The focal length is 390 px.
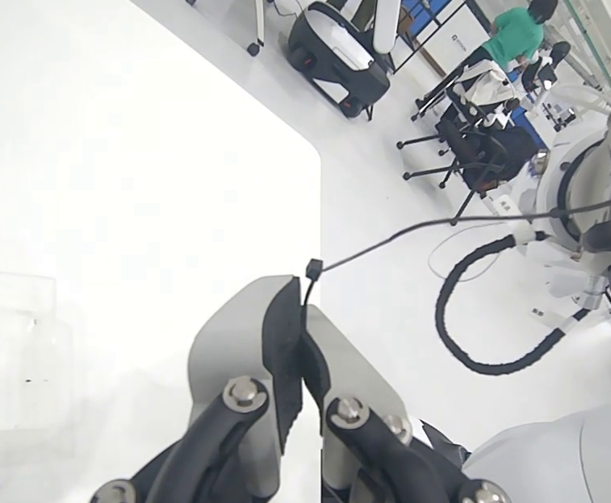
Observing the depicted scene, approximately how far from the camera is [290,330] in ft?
0.375

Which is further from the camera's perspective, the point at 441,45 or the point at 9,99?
the point at 441,45

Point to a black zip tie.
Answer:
(312, 270)

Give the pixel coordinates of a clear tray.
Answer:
[0, 397]

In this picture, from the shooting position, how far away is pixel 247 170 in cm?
51.4

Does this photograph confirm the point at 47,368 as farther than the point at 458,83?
No

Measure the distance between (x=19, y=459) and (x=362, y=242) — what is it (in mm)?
2046

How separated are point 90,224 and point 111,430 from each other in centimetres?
16.8

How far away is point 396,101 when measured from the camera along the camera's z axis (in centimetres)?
381.5

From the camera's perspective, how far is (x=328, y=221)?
2.063m

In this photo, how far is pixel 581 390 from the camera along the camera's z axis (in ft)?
9.825

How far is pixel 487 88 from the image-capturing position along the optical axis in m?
3.116

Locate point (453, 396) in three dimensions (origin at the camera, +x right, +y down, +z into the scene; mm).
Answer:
(784, 760, 1964)

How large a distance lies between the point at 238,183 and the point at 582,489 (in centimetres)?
49.3

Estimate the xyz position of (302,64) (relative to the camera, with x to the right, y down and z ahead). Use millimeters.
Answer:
(-23, -1206, 2654)

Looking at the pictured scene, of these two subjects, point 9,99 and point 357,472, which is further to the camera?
point 9,99

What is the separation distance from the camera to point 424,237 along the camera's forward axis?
8.956 ft

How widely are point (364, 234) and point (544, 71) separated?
285.0 cm

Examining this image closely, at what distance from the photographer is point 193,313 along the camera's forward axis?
0.336m
